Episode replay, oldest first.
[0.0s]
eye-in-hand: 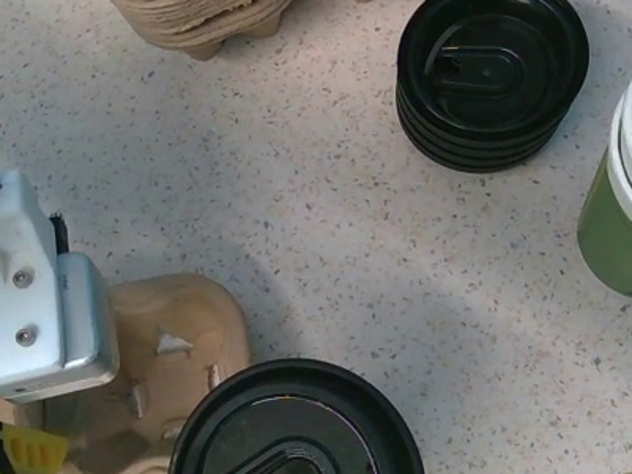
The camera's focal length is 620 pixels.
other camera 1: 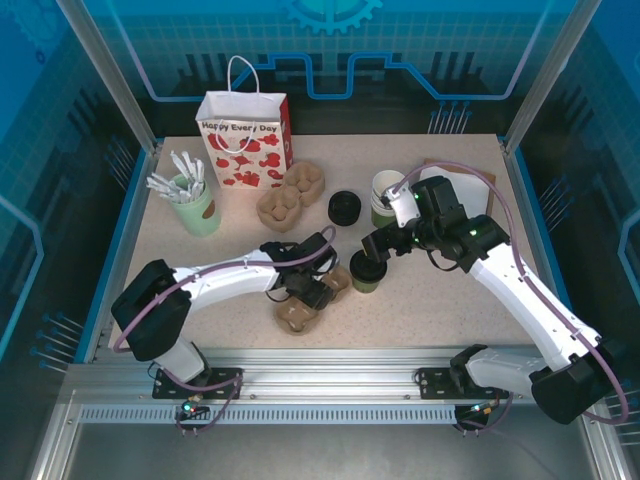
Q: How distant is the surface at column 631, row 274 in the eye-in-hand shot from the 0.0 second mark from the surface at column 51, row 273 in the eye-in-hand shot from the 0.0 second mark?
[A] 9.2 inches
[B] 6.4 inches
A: A
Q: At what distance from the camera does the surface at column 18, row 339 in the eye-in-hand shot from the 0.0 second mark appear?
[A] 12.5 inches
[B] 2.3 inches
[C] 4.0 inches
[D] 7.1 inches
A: D
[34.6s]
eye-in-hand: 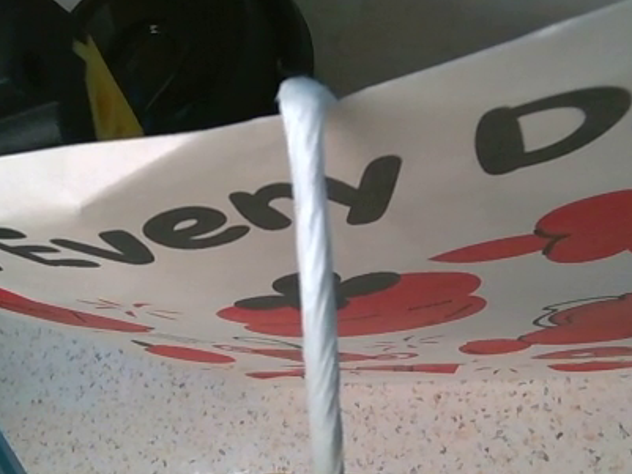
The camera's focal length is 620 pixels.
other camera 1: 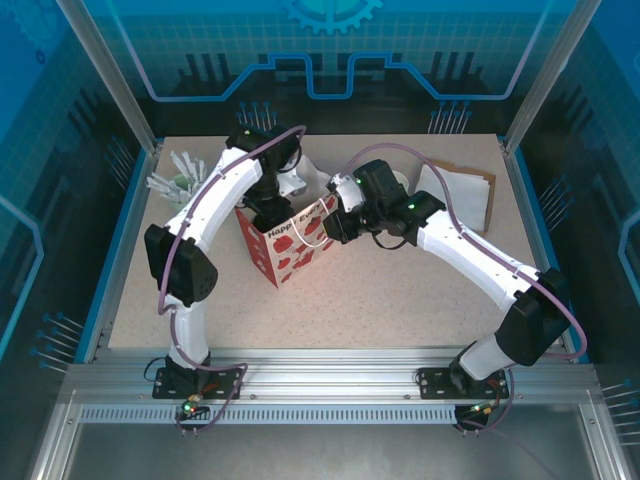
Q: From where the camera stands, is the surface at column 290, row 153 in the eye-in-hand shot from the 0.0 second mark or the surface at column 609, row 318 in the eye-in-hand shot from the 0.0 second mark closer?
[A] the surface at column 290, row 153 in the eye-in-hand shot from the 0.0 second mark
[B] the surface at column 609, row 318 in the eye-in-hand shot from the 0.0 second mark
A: B
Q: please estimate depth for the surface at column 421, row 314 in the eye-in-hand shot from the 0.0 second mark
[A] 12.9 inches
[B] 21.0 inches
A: A
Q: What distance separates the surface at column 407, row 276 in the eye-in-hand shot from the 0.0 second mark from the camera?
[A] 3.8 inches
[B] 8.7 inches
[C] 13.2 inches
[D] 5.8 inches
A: C
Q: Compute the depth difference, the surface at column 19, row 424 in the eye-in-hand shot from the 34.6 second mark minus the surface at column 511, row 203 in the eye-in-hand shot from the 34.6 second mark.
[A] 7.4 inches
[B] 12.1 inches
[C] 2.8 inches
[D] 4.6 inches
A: B
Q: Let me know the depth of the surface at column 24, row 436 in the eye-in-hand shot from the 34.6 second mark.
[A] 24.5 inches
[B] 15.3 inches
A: B
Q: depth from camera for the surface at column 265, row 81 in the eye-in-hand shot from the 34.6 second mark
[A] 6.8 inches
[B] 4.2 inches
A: A
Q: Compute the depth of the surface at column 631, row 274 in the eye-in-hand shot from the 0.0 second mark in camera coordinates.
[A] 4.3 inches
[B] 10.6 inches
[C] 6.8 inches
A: B
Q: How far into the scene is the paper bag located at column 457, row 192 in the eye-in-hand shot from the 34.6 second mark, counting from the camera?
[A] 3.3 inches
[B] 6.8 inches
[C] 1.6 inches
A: A
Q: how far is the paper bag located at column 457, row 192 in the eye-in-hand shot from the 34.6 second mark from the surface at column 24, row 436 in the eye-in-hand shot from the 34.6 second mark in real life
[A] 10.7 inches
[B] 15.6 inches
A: B
